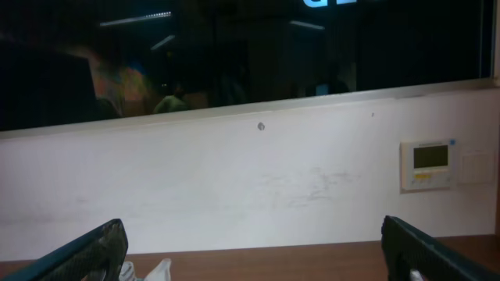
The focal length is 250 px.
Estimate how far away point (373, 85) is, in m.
0.656
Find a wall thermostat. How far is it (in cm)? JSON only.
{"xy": [427, 156], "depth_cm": 61.4}
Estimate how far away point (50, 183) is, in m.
0.726
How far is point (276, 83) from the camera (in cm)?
67.7
